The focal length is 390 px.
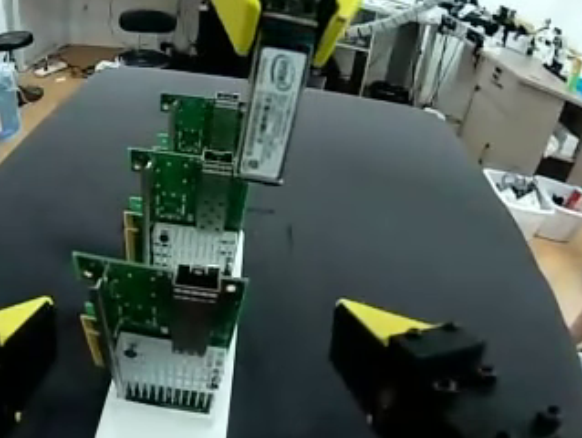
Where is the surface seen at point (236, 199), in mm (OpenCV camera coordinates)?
(-29, -10, 203)

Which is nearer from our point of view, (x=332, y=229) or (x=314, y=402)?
(x=314, y=402)

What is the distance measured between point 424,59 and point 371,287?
2.58 metres

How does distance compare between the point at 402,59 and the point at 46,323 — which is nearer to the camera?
the point at 46,323

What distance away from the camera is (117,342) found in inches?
5.95

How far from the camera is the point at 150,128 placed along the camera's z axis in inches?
19.07

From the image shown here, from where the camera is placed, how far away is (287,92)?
0.302 ft

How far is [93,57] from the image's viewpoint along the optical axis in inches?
102.79

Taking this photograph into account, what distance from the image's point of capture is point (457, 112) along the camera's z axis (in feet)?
7.21

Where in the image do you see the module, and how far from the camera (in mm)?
(269, 112), 95 mm

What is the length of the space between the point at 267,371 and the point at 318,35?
0.788 ft

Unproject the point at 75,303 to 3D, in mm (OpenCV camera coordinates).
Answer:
(-164, 72, 263)

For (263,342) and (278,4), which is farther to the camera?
(263,342)

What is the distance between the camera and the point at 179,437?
0.684 feet

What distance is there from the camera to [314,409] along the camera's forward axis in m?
0.25

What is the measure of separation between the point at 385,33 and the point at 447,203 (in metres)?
2.54

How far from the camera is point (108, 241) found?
0.32 metres

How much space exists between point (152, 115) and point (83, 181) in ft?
0.59
